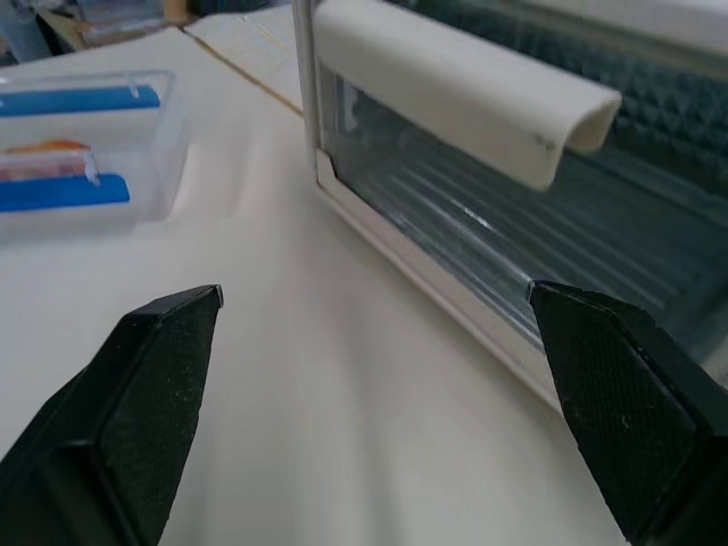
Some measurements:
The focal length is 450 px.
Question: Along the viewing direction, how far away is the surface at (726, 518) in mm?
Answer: 54 millimeters.

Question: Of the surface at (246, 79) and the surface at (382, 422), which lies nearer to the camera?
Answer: The surface at (382, 422).

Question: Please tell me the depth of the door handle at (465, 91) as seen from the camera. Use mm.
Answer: 154 millimeters.

